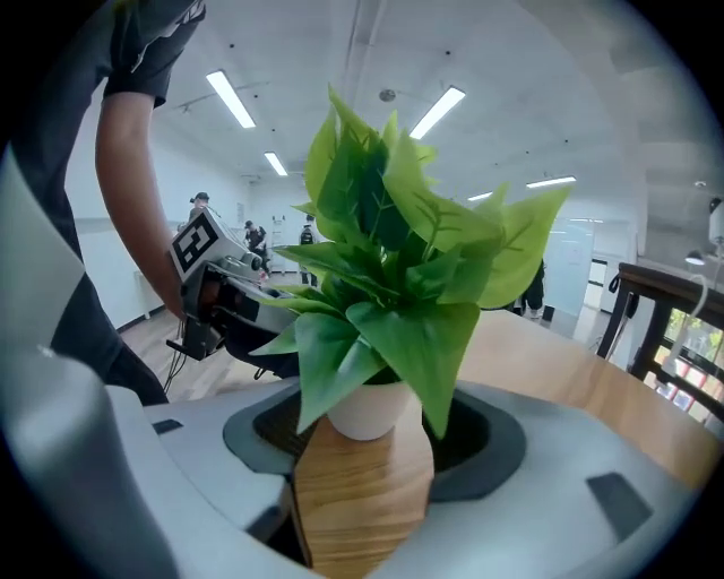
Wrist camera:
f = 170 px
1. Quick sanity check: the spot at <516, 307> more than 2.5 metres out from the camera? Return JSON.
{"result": false}
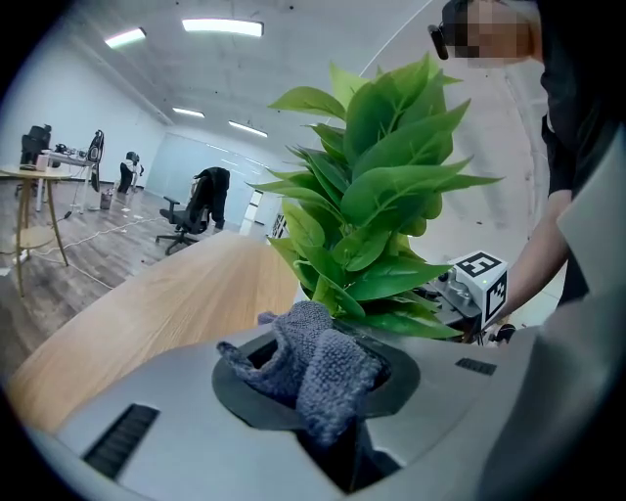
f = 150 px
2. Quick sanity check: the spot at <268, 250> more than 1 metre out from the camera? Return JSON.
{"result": false}
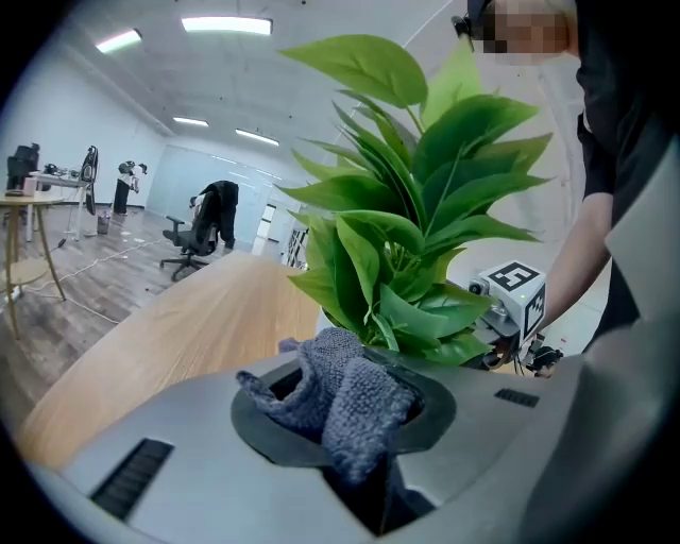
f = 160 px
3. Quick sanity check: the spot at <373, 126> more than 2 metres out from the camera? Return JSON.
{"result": true}
